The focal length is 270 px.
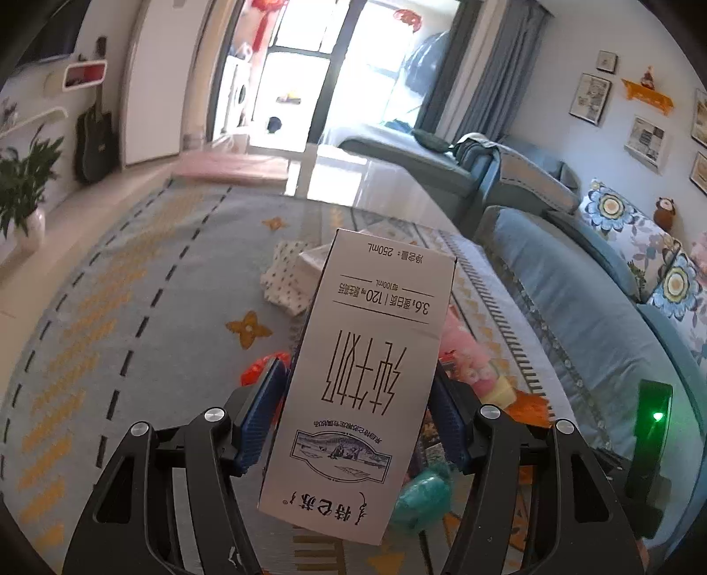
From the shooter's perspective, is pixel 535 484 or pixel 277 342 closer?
pixel 535 484

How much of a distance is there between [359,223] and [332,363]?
1.277 ft

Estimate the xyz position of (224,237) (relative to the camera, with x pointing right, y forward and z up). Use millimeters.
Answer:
(-169, 324, 73)

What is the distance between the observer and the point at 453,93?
1834 mm

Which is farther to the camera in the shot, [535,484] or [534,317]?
[534,317]

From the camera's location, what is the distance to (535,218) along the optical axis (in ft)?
3.36

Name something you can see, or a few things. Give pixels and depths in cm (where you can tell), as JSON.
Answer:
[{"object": "white milk carton", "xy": [367, 381], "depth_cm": 10.0}, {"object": "blue sofa", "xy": [588, 301]}, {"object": "spotted cloth", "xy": [283, 283], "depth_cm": 27.2}]

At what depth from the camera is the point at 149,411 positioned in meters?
0.14

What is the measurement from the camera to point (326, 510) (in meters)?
0.08

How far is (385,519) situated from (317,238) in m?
0.35

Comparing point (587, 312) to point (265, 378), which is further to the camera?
point (587, 312)

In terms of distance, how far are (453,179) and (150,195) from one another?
1.26m

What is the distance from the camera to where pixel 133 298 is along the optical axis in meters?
0.21

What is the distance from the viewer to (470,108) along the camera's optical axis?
181.3 cm

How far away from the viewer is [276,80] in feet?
8.16

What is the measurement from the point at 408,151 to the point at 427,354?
1.25m

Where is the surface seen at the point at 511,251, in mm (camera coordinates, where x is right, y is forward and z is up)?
(656, 990, 172)

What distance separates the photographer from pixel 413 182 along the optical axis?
2.708 feet
